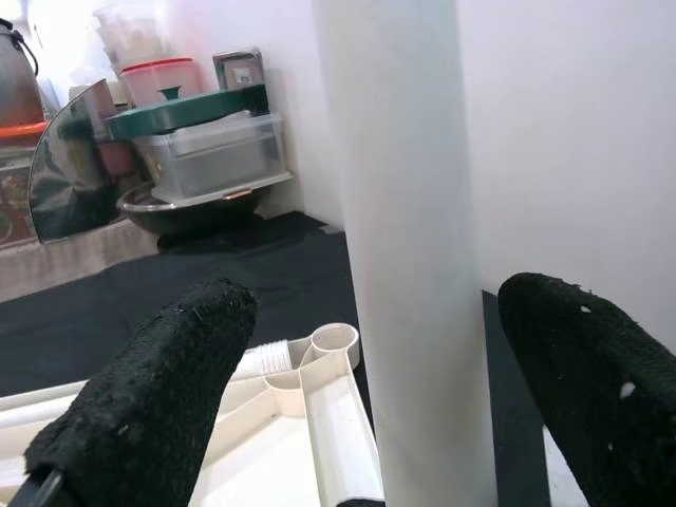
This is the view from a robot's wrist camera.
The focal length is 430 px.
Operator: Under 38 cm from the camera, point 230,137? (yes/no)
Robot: No
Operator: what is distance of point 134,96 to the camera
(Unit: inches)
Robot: Approx. 42.8 in
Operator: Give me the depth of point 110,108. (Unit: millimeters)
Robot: Approx. 1029 mm
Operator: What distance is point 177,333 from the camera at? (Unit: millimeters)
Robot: Approx. 72 mm
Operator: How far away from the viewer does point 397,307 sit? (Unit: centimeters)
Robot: Approx. 9.4 cm
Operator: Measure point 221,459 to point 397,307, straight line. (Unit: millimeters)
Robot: Approx. 334 mm
